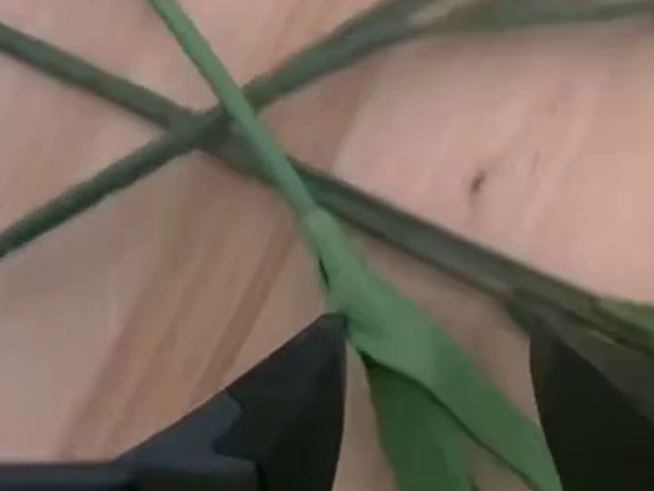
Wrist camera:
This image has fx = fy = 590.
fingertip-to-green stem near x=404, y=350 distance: 8 mm
